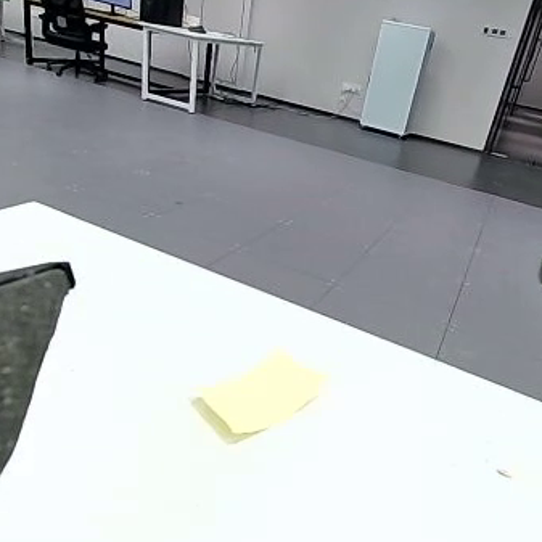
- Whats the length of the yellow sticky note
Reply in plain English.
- around 7.5 cm
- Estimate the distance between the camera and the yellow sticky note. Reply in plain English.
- Around 33.8 cm.
